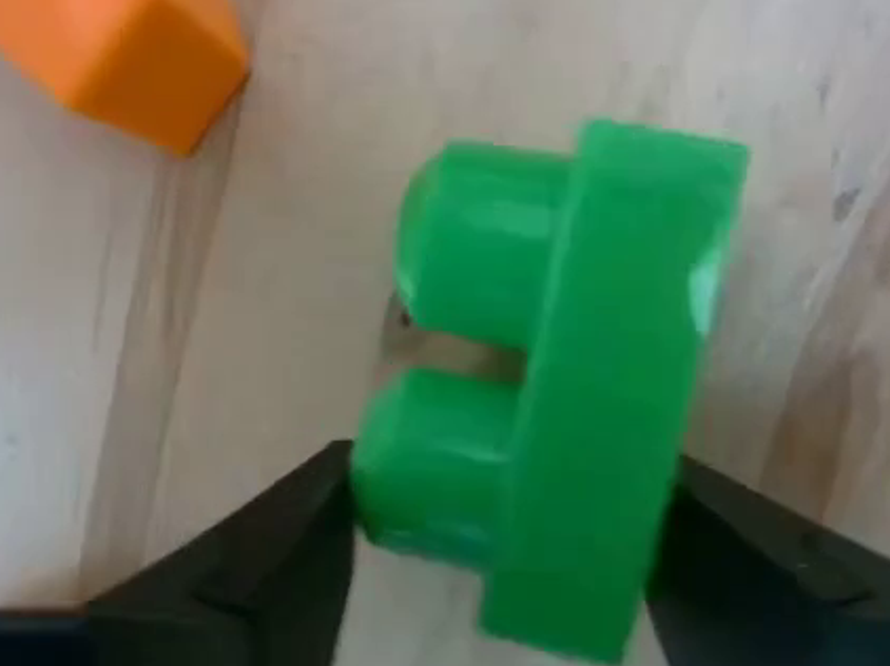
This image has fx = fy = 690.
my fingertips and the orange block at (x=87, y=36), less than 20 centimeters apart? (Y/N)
Y
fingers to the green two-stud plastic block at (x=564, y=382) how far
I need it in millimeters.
From the fingertips, the distance to the green two-stud plastic block at (x=564, y=382) comes to 42 millimeters.
